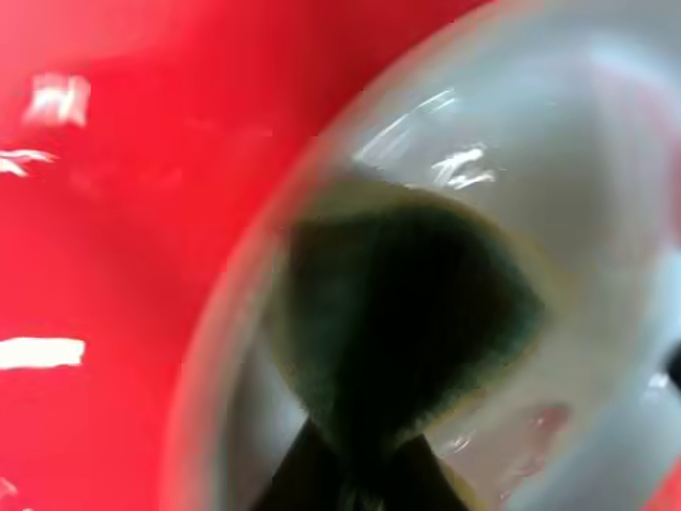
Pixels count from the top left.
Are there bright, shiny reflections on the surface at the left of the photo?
Yes, there are.
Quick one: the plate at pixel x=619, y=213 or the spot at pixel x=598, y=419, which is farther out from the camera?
Seen from the camera, of the spot at pixel x=598, y=419 and the plate at pixel x=619, y=213 the further one is the spot at pixel x=598, y=419.
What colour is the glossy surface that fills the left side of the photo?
The glossy surface on the left is red.
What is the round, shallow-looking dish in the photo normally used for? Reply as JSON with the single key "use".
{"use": "holding or serving food"}
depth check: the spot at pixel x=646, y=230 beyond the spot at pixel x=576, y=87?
Yep.
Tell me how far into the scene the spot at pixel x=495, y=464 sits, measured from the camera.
The z-distance from the camera to the spot at pixel x=495, y=464 is 14.5 cm.
